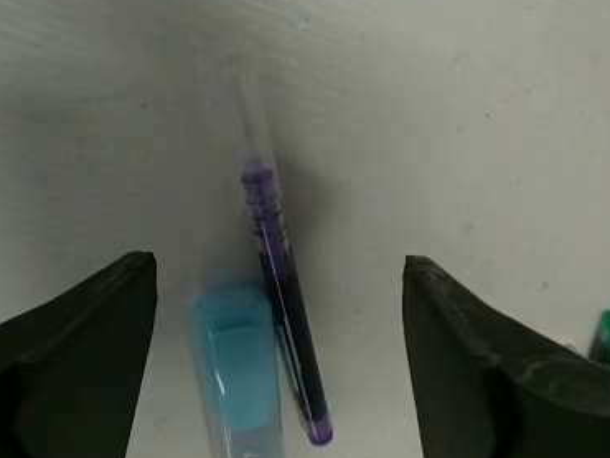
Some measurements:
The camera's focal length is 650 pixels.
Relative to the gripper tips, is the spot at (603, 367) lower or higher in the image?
Lower
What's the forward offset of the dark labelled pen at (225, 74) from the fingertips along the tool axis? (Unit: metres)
0.047 m
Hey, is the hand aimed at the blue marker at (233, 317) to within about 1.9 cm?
No
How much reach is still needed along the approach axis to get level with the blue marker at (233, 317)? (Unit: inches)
0.4 in
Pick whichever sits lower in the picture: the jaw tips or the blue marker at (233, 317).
The blue marker at (233, 317)
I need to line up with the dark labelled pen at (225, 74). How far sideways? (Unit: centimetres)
Left 1.4 cm
